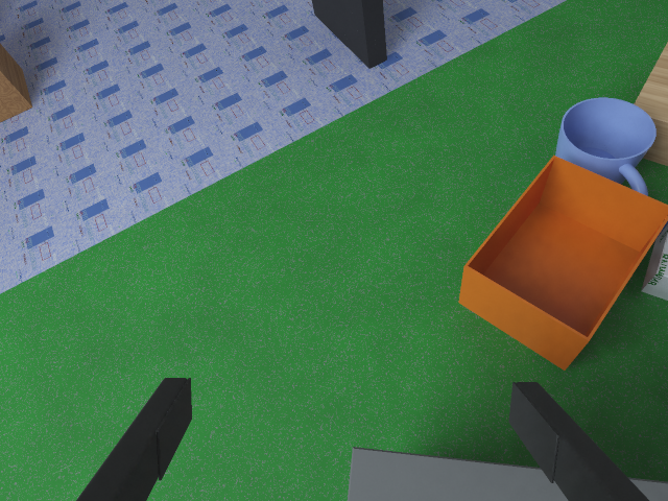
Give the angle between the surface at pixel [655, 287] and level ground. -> 90°
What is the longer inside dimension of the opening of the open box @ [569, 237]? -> 12.7 centimetres
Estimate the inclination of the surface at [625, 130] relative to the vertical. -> 6°
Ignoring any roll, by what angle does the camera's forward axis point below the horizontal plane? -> 57°
